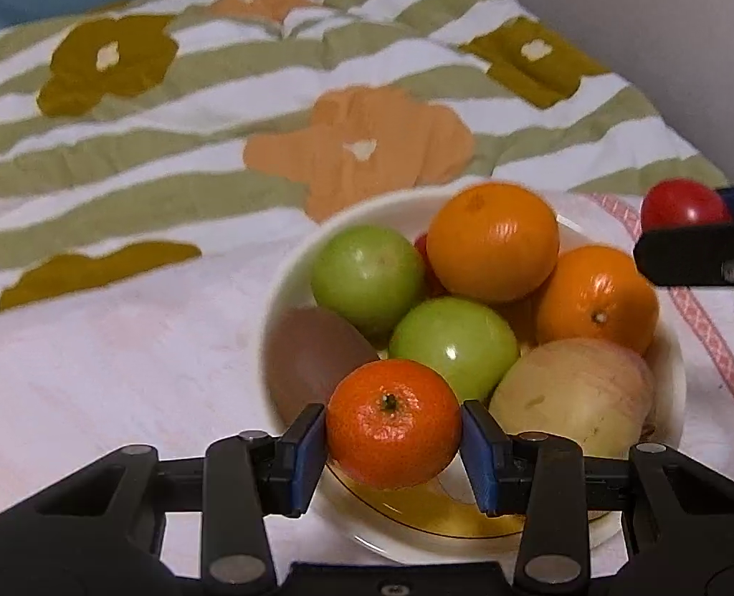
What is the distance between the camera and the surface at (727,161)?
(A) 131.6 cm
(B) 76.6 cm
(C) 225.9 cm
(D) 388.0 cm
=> B
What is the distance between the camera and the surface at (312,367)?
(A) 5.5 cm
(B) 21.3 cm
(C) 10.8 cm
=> B
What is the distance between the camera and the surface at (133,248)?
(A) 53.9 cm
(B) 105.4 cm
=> A
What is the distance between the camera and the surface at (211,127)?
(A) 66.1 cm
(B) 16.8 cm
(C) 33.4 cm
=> A
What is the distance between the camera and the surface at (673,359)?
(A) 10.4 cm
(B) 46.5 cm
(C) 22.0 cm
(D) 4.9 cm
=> C
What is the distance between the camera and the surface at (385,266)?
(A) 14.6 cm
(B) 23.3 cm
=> B
